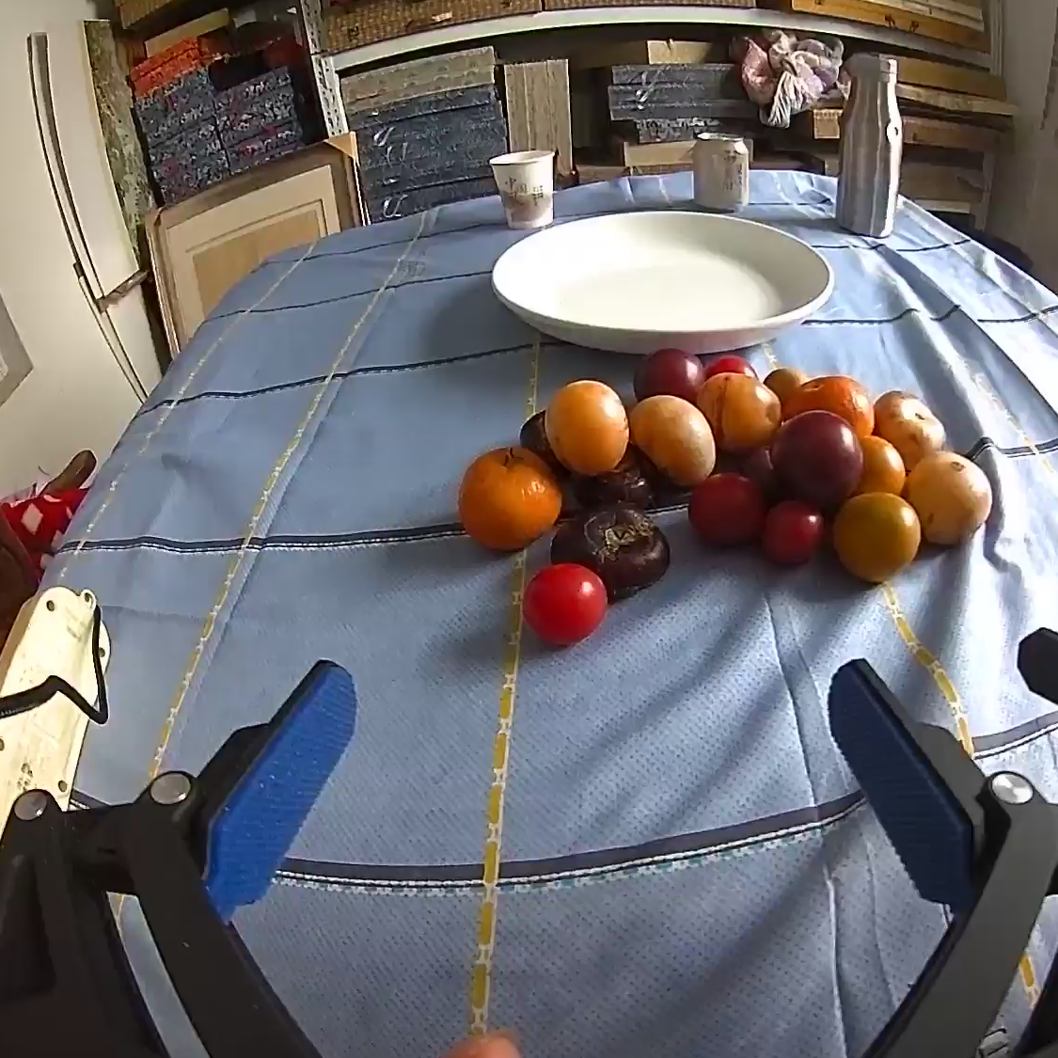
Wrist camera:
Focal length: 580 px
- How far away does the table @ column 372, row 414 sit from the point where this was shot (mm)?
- 355 mm
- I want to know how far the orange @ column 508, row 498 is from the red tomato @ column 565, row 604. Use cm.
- 6 cm
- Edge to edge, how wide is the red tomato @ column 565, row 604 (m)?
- 0.03 m
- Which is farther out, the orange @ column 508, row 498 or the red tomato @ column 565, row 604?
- the orange
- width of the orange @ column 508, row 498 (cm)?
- 5 cm
